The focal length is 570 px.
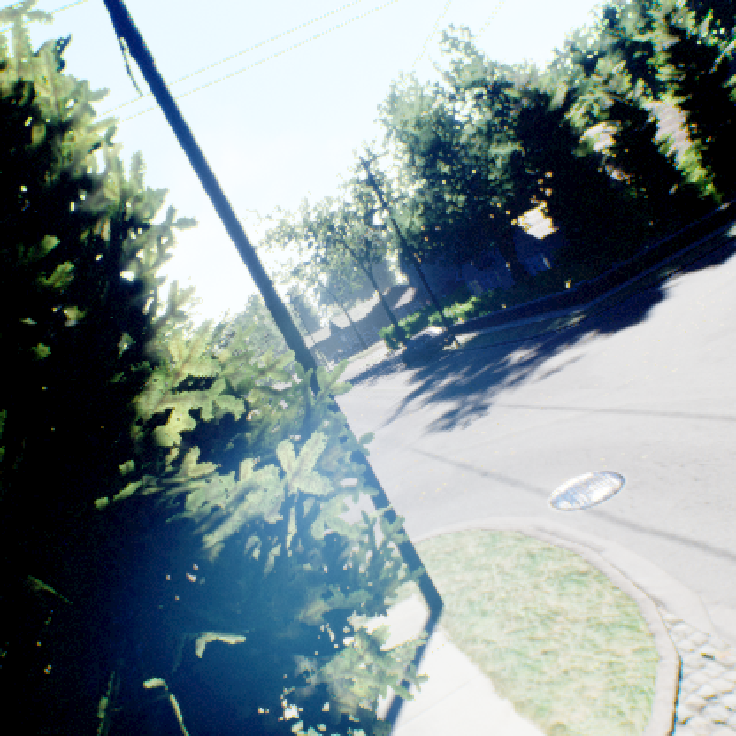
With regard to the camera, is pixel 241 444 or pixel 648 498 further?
pixel 648 498

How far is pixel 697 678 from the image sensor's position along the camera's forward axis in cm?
488

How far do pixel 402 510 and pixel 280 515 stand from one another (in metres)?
8.83

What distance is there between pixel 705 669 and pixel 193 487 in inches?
177

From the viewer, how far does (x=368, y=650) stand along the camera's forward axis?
3796 mm

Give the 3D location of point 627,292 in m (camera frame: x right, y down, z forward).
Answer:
(9.94, -2.88, 22.84)

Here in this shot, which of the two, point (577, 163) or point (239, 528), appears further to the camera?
point (577, 163)

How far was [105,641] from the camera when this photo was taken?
350 centimetres

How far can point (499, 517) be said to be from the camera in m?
9.54

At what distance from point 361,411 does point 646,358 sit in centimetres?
1621

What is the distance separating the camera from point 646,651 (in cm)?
529

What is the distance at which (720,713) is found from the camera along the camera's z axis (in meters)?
4.47

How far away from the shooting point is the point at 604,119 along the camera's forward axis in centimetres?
2816

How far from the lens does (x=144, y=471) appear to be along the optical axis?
362 cm

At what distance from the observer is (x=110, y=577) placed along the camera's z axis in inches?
150

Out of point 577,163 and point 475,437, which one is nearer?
point 475,437

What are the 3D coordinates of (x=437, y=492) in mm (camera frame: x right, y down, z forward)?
(1434, 2653, 12066)

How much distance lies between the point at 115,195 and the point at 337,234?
53913 mm

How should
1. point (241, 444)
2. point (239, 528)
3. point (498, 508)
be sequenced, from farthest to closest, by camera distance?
point (498, 508)
point (241, 444)
point (239, 528)

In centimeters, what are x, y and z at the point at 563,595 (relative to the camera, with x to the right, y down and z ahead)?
(221, 262, 664)

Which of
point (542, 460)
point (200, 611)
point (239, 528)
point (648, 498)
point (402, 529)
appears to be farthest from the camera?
point (542, 460)

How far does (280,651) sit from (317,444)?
78.6 inches

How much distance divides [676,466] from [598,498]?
1.15 metres
